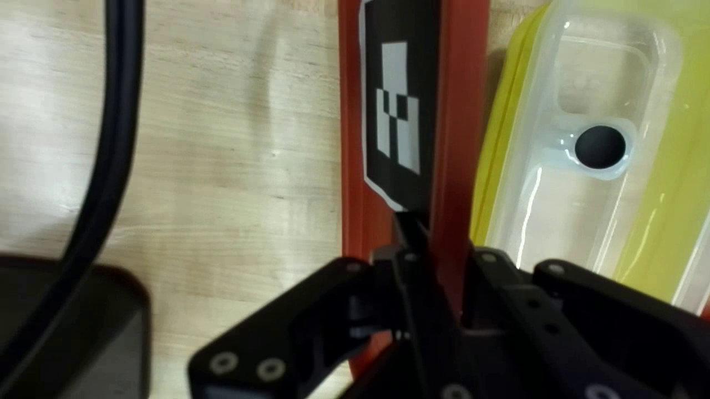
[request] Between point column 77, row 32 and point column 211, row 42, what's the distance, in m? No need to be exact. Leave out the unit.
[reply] 0.07
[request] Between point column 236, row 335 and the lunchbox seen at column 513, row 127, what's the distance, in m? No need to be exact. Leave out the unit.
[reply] 0.18
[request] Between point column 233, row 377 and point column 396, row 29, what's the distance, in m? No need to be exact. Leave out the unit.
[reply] 0.12
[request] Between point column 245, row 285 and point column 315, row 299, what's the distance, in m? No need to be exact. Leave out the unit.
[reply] 0.18
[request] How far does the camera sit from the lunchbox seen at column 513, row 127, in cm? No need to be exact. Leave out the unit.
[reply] 22
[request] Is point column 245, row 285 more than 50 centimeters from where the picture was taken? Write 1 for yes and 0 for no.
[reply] 0
